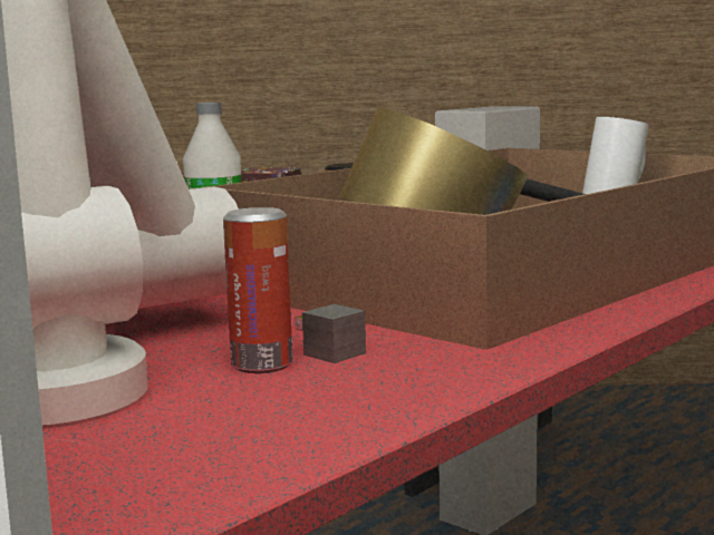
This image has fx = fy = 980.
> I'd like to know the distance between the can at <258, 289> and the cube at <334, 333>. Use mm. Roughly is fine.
81 mm.
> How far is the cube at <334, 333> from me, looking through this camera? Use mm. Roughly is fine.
839 mm.
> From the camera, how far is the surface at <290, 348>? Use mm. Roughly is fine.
833 mm.
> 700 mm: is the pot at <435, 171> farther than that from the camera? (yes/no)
Yes.
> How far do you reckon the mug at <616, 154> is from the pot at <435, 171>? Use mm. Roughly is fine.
300 mm.
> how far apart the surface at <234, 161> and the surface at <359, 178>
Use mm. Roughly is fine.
153 mm.
